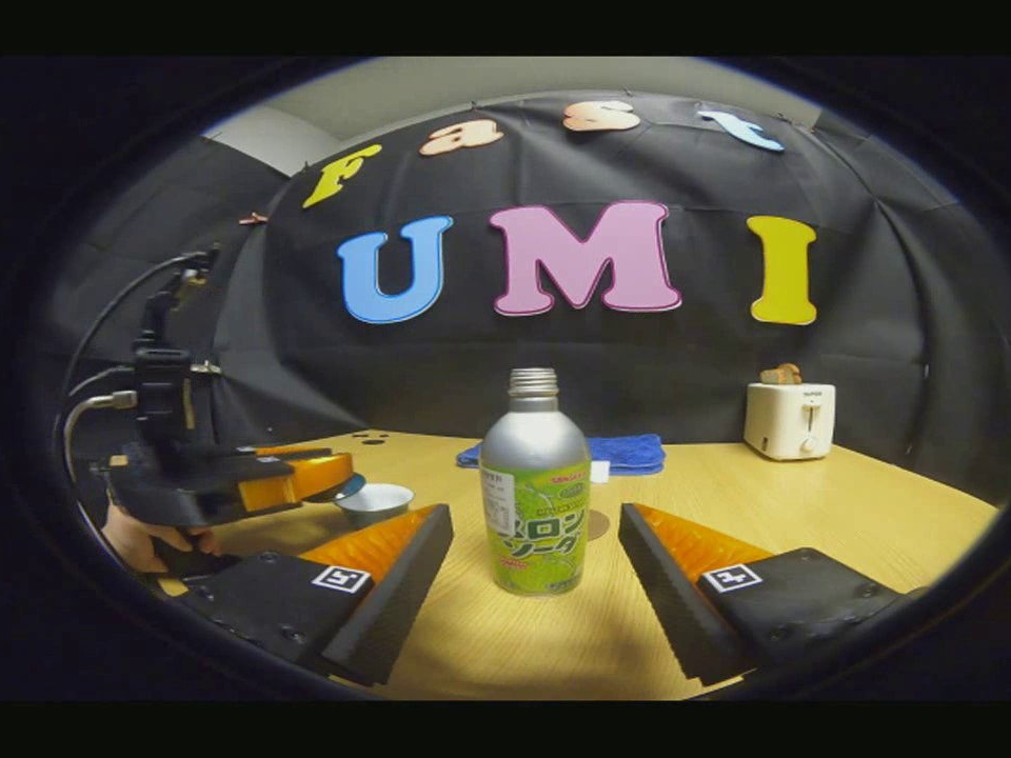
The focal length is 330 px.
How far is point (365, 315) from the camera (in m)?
0.704
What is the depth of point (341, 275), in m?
0.689
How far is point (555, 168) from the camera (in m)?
0.576
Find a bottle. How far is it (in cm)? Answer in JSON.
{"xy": [536, 451], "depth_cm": 17.0}
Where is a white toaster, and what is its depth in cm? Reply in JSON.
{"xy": [789, 409], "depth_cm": 42.2}
